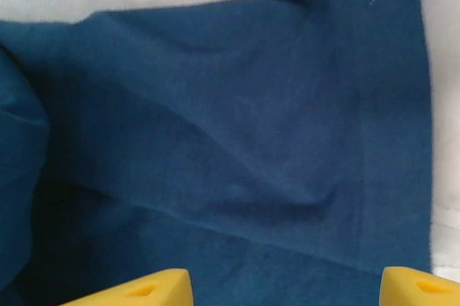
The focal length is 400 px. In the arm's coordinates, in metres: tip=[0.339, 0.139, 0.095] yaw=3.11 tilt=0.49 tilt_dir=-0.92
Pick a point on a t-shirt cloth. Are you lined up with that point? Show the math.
T-shirt cloth: at (240, 141)
Where the gripper would land: (344, 204)
Offset right in the picture: about -0.047 m
Offset up in the picture: about 0.026 m
Picture right, in the arm's axes = (cos(yaw), sin(yaw)) = (cos(3.11), sin(3.11)) = (-1.000, 0.032)
Picture up, in the arm's axes = (-sin(yaw), cos(yaw)) = (-0.032, -1.000)
Move = offset right * picture right + offset up * picture up = -0.047 * (-1.000, 0.032) + 0.026 * (-0.032, -1.000) = (0.046, -0.028) m
Target = tip + move = (0.339, 0.139) + (0.046, -0.028) = (0.385, 0.111) m
Length of the move = sqrt(0.046^2 + (-0.028)^2) = 0.054 m
Lined up (within 0.02 m)? 0.054 >= 0.02, so no
